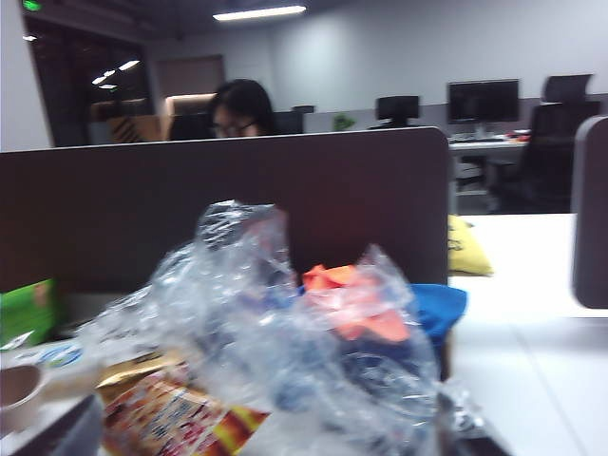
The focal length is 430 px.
Question: What's the distance from the claw tips to the snack packet at pixel (161, 418)? Tell me briefly.
Answer: 43.6 centimetres.

